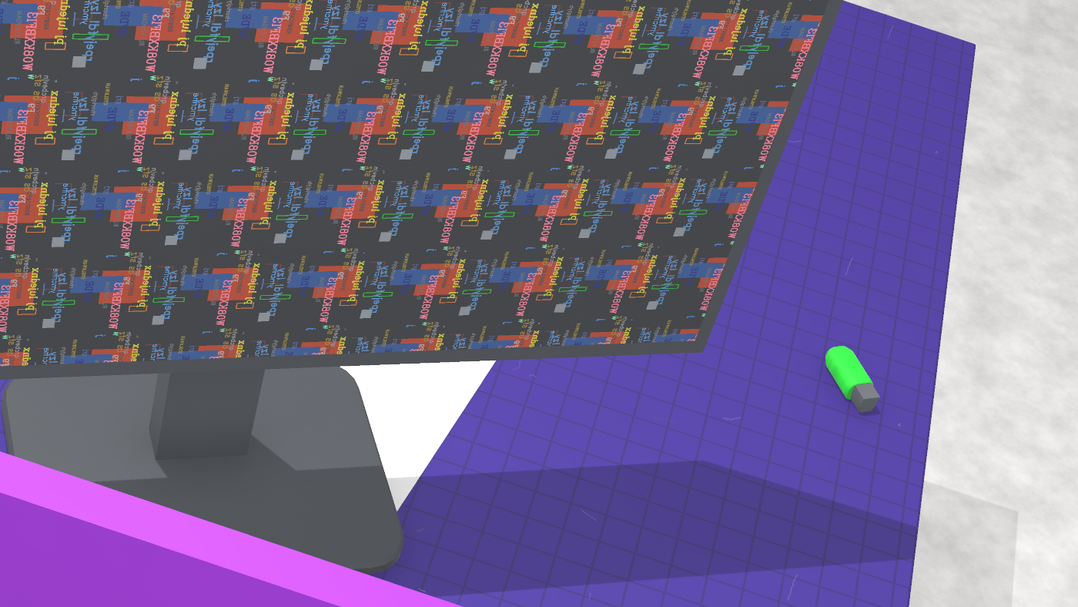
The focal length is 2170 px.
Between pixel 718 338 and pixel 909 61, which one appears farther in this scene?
pixel 909 61

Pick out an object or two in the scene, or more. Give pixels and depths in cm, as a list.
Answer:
- monitor [356, 221]: 117.4 cm

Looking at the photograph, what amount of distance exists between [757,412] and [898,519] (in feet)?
0.389

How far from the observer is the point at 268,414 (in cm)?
132.8

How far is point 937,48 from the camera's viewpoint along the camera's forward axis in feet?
6.012

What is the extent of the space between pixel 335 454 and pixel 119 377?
14.0 cm

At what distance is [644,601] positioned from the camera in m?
1.303

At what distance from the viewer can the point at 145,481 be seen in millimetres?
1266

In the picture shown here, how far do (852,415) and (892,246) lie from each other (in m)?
0.197

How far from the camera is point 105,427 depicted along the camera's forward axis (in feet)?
4.230

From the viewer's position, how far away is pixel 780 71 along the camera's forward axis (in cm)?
118.4

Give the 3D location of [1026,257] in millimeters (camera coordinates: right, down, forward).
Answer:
(674, -63, 2994)

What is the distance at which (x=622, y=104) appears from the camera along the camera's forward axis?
1.168 meters

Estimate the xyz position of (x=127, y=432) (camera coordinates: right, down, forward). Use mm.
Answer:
(-245, 77, 1290)

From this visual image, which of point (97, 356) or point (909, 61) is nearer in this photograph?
point (97, 356)

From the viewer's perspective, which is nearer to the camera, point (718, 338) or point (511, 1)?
point (511, 1)

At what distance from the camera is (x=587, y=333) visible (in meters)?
1.293

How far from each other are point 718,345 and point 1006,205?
168.2cm
